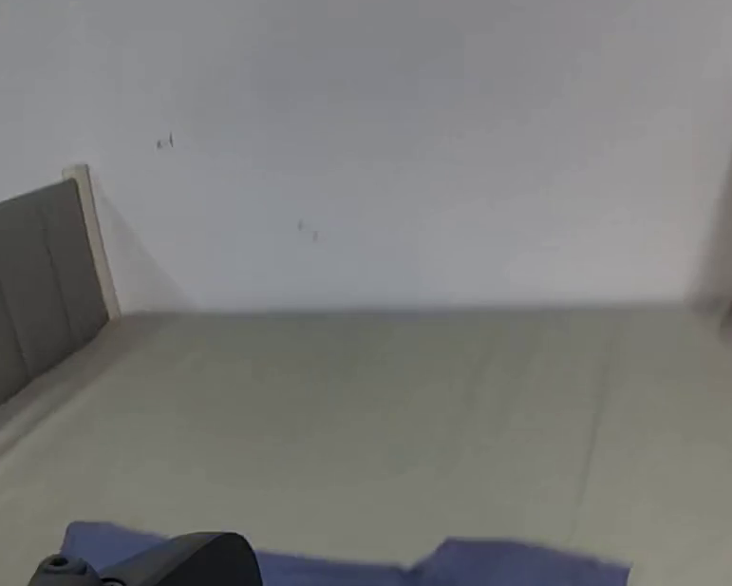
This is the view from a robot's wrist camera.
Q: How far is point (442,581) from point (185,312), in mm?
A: 1014 mm
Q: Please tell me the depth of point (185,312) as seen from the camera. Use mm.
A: 1291 mm
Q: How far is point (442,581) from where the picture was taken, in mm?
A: 433 mm
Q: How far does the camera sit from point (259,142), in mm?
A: 1117 mm
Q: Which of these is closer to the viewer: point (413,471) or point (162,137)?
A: point (413,471)
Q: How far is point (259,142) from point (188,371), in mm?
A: 484 mm
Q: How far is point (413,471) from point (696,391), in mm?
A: 423 mm
